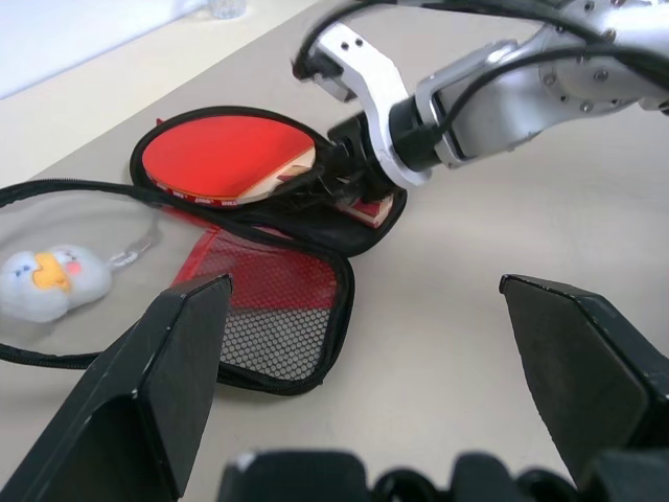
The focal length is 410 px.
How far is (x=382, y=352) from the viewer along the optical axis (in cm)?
26.5

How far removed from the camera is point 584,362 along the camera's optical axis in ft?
0.23

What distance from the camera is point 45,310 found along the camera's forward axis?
26.2 centimetres

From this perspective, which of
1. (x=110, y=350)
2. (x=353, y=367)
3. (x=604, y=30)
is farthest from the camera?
(x=353, y=367)

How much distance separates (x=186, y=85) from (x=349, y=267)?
38.4 cm

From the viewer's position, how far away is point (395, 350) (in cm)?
26.6

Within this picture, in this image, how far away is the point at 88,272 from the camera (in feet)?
0.90

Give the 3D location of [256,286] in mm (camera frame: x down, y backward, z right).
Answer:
(23, -291, -54)

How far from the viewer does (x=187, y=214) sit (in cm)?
34.2

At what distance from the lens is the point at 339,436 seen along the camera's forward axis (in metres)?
0.23

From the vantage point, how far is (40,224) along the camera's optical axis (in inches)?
13.57

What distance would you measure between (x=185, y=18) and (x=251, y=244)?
0.60m

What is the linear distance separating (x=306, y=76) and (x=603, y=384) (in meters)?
0.24

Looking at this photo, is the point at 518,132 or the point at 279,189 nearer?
the point at 518,132

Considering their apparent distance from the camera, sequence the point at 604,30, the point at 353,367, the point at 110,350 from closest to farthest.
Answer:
the point at 110,350 → the point at 604,30 → the point at 353,367

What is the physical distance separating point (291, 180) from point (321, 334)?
0.12 metres

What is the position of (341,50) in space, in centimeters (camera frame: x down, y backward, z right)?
(-11.9, -24.2, 0.4)

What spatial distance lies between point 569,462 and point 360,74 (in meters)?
0.22

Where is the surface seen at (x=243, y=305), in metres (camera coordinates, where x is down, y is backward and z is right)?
(0.036, -0.280, -0.062)

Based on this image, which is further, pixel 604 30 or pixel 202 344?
pixel 604 30

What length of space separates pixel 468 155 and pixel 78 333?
276mm

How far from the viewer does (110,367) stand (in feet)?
0.20
